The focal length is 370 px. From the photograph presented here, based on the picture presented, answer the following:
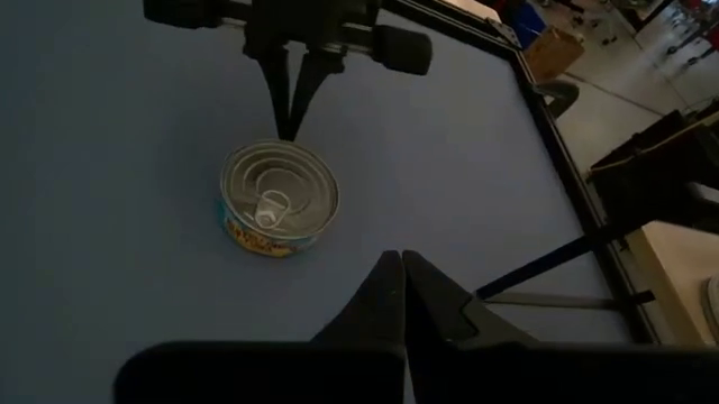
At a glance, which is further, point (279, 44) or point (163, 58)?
point (163, 58)

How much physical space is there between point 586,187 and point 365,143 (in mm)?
313

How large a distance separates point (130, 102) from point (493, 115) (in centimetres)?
43.0

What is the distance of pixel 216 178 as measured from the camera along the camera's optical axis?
0.915ft

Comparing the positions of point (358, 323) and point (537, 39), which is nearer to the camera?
point (358, 323)

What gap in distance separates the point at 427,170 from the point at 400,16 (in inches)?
11.54

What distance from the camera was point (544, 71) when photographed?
2.696 metres

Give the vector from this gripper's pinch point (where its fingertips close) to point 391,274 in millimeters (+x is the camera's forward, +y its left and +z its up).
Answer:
(-22, 3, 2)

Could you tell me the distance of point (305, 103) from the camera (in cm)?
27.6

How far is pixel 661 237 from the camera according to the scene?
8.54 inches

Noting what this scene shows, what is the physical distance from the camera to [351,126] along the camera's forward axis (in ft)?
1.224

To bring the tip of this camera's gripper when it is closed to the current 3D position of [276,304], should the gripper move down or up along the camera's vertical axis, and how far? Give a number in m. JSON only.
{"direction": "down", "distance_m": 0.049}

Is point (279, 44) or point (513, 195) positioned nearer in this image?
point (279, 44)

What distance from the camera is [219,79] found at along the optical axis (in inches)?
13.07

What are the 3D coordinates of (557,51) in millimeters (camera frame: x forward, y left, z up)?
(2565, -1380, 1081)

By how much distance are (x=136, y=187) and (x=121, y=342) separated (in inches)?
4.04

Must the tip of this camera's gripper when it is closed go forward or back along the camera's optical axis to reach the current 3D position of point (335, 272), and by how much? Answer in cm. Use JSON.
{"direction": "forward", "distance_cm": 17.1}

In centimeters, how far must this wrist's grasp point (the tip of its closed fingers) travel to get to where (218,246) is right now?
18.1

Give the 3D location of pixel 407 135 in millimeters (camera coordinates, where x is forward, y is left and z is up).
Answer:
(404, -50, 76)

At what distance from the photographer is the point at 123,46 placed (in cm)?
30.6

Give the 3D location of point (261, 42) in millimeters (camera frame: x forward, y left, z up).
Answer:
(245, 67, 109)

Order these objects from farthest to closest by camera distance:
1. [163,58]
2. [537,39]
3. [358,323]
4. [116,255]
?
[537,39], [163,58], [116,255], [358,323]

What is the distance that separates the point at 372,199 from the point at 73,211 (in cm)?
21.8

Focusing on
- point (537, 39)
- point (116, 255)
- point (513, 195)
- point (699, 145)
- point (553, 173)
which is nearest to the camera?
point (116, 255)

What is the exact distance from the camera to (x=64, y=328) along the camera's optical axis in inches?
7.65

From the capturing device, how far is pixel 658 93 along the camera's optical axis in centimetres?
377.3

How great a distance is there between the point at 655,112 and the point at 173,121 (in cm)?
449.4
